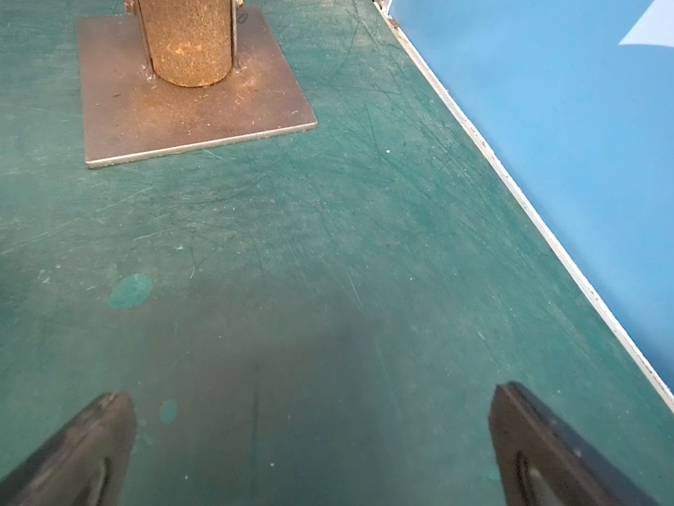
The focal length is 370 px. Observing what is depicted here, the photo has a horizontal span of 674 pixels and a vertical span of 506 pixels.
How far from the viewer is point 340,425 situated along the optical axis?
16.6 cm

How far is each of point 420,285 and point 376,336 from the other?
0.127 ft

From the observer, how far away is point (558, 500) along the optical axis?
0.286 feet

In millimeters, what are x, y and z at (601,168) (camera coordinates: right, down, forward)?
(184, -57, 280)

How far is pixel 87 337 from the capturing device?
0.502ft

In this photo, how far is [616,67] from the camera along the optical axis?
0.840 ft

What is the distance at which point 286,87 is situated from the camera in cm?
25.4

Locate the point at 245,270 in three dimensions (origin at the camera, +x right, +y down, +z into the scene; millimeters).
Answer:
(-47, 8, 186)

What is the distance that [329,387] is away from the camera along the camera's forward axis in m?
0.172

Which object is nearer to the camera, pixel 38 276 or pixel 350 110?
pixel 38 276

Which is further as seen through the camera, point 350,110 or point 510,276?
point 350,110

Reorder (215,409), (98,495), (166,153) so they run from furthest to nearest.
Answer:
(166,153) → (215,409) → (98,495)

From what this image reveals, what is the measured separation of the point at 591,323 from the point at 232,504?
20.1 cm

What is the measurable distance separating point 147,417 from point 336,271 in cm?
10.5

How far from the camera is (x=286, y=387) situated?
167 mm

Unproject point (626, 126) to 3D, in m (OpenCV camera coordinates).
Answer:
(0.189, -0.079, 0.261)

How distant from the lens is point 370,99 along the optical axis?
275 mm

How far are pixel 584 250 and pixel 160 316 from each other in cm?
30.0

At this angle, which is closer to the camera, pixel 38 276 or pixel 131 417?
pixel 131 417

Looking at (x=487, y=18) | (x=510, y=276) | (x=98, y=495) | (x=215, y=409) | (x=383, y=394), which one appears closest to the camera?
(x=98, y=495)

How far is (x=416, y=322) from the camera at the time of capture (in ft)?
0.649

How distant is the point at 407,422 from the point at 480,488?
0.035m

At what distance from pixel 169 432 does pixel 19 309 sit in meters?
0.084
